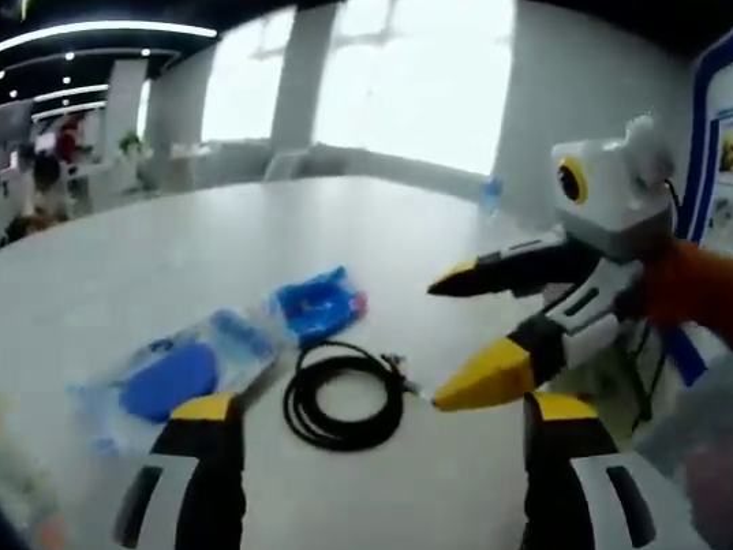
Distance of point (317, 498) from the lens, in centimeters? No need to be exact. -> 16 centimeters.
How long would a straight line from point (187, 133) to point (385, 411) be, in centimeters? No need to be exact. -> 524 centimeters.
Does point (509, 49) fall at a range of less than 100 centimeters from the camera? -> No.
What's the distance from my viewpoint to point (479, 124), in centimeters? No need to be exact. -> 189 centimeters.
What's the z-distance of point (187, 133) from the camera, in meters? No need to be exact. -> 3.73 meters.
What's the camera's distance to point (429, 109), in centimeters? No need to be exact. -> 205 centimeters.
